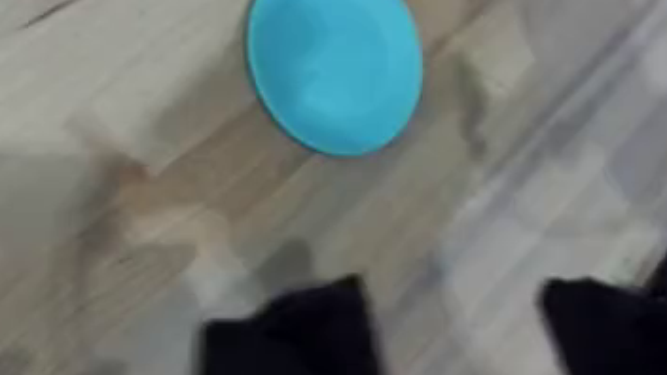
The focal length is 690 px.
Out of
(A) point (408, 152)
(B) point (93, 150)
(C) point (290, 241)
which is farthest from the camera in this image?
(A) point (408, 152)

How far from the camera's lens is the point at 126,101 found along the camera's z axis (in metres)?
0.341

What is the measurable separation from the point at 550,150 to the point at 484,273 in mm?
106

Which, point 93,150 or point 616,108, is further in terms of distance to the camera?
point 616,108

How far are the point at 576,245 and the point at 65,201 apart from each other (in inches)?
13.75

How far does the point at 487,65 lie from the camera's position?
469 mm

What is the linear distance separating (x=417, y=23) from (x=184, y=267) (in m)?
0.214

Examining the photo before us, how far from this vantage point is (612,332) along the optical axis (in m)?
0.163

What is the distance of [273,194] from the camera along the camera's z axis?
0.376m

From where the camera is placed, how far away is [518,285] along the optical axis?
464mm

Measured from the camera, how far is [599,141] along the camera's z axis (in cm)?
52.0

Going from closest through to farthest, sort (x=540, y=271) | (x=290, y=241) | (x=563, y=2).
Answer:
1. (x=290, y=241)
2. (x=540, y=271)
3. (x=563, y=2)

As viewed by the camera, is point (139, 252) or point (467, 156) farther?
point (467, 156)

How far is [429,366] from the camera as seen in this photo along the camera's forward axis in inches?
16.51

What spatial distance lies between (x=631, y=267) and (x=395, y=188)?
0.222m

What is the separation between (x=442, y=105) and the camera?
44.6 cm

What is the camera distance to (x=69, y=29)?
331 mm

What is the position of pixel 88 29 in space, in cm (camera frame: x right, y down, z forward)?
(-11.9, -7.6, 33.5)

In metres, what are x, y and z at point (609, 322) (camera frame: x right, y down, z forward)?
(0.065, 0.032, 0.166)

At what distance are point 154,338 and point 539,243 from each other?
0.273 m

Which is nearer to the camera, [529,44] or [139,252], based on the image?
[139,252]

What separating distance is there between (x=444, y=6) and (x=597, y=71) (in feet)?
0.477

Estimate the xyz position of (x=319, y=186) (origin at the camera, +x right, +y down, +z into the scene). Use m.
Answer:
(-0.008, 0.000, 0.392)
